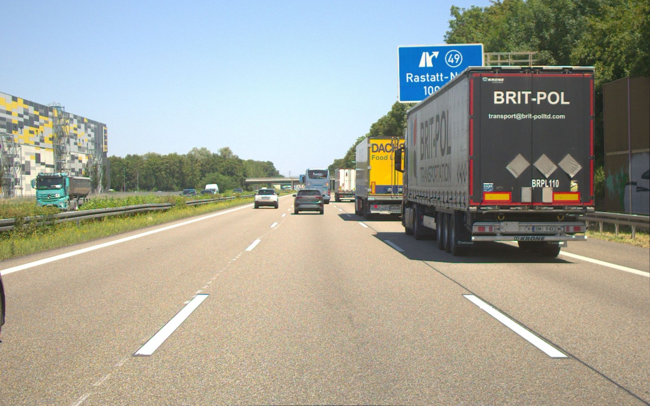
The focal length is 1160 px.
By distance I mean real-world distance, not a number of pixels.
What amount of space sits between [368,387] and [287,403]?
1.01m

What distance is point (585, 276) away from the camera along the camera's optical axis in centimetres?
2029

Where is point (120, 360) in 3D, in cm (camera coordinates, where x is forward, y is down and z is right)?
(1041, 144, -181)

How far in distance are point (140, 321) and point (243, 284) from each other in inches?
203

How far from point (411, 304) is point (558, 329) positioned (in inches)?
122

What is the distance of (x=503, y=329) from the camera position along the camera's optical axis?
12.8m

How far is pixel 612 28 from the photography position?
6088 centimetres

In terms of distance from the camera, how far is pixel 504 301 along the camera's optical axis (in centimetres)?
1581

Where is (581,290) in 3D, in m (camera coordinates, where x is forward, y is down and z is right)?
(17.65, 1.38, 3.94)

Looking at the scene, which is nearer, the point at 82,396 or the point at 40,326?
the point at 82,396

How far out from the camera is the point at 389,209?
53534 millimetres

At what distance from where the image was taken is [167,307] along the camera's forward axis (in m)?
14.9

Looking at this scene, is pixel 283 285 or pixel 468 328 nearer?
pixel 468 328

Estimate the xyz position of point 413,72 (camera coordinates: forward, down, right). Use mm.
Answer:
(57371, -6214, 4486)

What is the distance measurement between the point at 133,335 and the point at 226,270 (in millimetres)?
9024

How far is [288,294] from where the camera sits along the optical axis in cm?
1695

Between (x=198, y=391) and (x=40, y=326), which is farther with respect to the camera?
(x=40, y=326)

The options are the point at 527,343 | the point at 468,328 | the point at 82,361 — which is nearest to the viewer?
the point at 82,361

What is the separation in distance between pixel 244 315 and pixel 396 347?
3.24m

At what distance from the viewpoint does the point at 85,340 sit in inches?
459

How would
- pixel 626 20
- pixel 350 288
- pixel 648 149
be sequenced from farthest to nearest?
pixel 626 20
pixel 648 149
pixel 350 288

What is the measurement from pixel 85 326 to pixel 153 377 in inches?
145

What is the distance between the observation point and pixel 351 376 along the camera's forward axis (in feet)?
31.5
